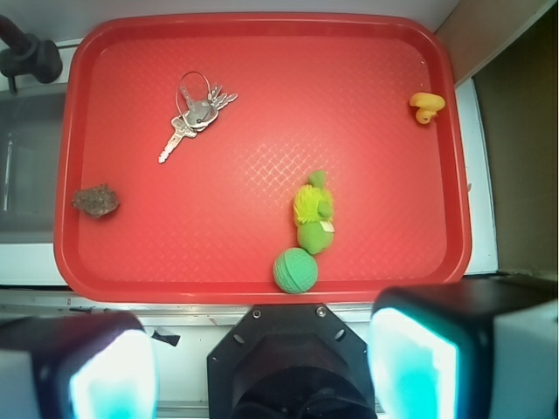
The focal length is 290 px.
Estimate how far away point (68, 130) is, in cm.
27.3
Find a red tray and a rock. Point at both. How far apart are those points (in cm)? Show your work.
Red tray: pixel (263, 288), depth ≈ 26.3 cm
Rock: pixel (96, 200), depth ≈ 26.5 cm
Offset across the image ≈ 17.7 cm
Depth offset = 26.5 - 26.3 = 0.2 cm
Total distance = sqrt(offset across the image^2 + depth offset^2) = sqrt(17.7^2 + 0.2^2) = 17.7 cm
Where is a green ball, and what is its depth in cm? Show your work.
Location: (295, 270)
Edges: (295, 248), (295, 293)
Apparent size = 293 - 248 = 45 px
Physical size ≈ 3.9 cm
Distance = focal length * physical size / apparent size = 290 * 3.9 / 45 = 25.1 cm
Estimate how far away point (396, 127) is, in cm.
29.4
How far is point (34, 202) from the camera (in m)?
0.293
